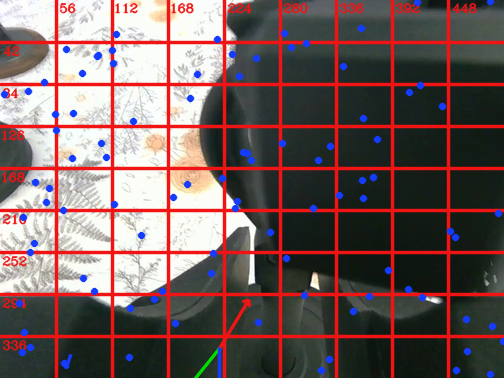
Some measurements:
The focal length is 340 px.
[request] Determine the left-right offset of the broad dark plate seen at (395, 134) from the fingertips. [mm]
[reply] right 17
